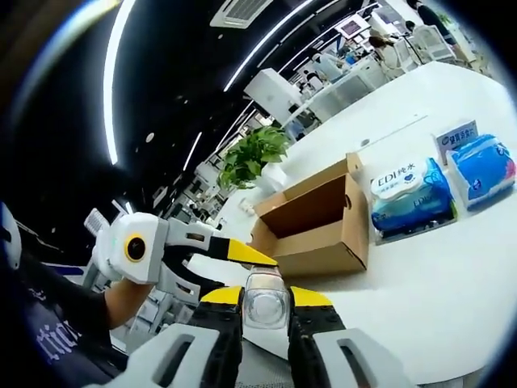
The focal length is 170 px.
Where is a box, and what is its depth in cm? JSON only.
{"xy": [311, 226], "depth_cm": 41.9}
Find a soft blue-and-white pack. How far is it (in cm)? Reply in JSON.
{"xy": [409, 194], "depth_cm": 17.6}
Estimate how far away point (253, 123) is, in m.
5.371
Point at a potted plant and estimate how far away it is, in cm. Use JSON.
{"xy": [250, 166], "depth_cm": 66.1}
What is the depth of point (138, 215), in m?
0.135
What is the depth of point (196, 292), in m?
0.146
